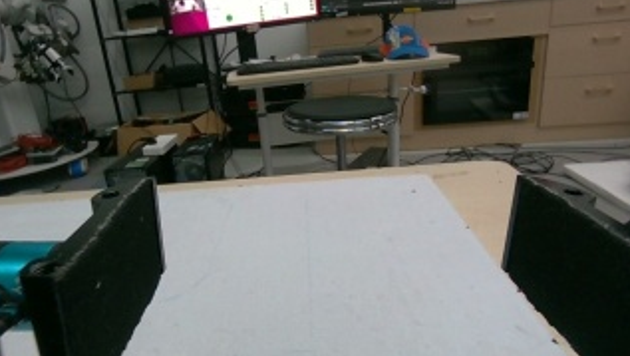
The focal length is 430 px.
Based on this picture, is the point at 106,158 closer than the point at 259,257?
No

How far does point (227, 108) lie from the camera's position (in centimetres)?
294.6

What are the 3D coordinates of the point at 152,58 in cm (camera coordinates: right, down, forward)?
(-127.5, -93.0, 329.6)

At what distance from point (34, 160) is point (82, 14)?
1.25m

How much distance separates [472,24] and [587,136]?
0.96 m

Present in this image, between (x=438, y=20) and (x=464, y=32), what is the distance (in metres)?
0.16

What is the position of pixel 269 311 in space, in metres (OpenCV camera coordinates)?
(-0.027, 0.077, 0.248)

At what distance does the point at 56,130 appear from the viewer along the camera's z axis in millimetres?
2945

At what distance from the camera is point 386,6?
5.889 ft

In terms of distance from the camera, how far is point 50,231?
0.38 m

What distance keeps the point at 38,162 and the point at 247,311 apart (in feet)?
9.58

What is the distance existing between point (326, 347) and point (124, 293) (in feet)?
0.51

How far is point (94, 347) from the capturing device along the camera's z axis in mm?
72

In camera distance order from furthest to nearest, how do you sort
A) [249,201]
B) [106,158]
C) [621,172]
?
[106,158] → [621,172] → [249,201]

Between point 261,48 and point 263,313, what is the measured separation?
301.7 cm

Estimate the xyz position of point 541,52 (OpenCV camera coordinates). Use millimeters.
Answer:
(1275, -708, 2524)

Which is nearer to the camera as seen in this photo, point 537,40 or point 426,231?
point 426,231

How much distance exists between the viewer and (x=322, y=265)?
0.29 metres

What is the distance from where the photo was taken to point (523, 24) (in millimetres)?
2472

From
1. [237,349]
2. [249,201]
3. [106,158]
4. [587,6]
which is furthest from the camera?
[106,158]

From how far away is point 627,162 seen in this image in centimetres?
196.8

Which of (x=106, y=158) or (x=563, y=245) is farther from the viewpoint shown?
(x=106, y=158)

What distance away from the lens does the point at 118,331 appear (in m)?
0.08
